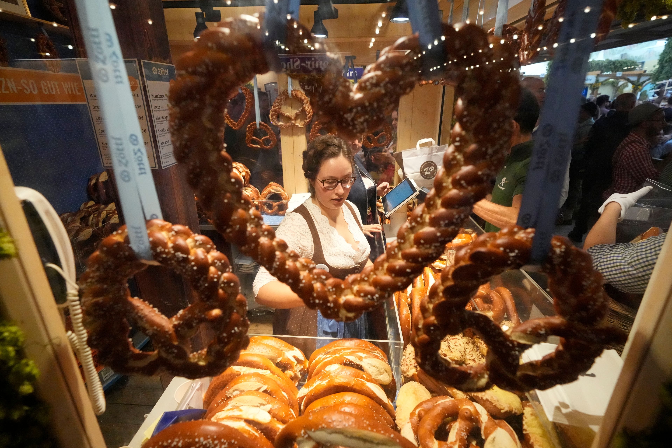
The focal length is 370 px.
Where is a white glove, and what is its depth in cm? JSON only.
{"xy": [625, 200], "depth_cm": 106.8}
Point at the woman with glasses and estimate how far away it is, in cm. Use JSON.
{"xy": [319, 244], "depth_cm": 131.7}
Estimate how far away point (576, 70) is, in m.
0.614
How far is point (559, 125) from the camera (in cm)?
62.8
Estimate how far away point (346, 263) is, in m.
1.324
